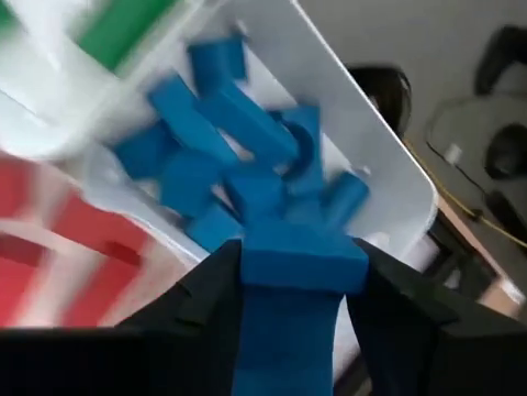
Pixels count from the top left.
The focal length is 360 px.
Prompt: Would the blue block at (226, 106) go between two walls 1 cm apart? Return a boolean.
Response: False

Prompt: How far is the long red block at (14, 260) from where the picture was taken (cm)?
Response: 20.8 cm

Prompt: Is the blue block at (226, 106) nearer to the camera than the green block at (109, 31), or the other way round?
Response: The green block

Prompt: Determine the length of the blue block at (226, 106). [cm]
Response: 7.2 cm

